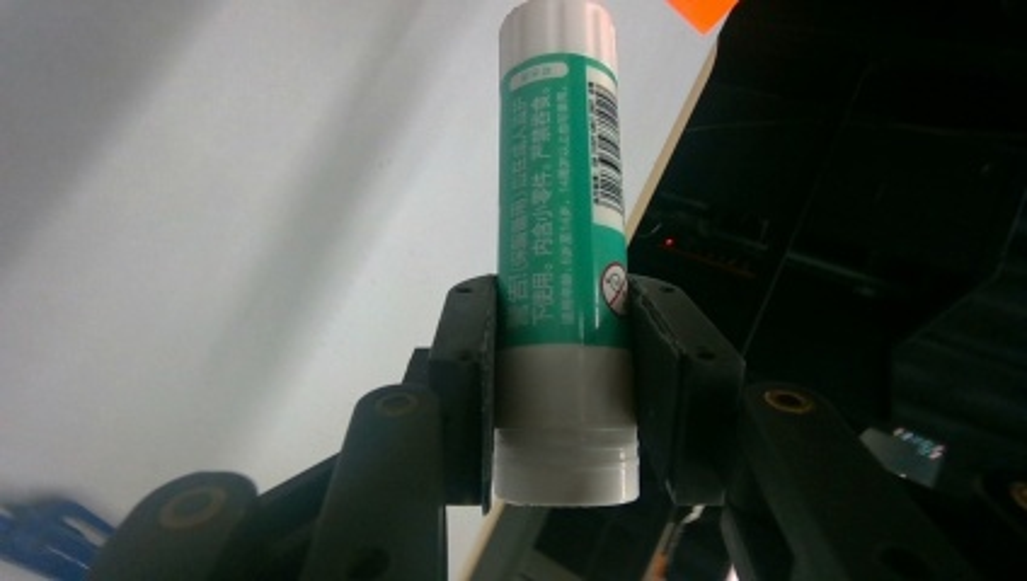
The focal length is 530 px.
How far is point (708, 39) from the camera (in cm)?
45.0
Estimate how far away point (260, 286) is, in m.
0.16
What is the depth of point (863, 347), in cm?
165.2
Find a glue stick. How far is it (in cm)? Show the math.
Pixel: (565, 415)
Opposite edges: (500, 252), (623, 252)
Apparent span = 623 - 500 = 123 px
Real span ≈ 2.0 cm
Depth = focal length × real span / apparent span = 530 × 2.0 / 123 = 8.6 cm
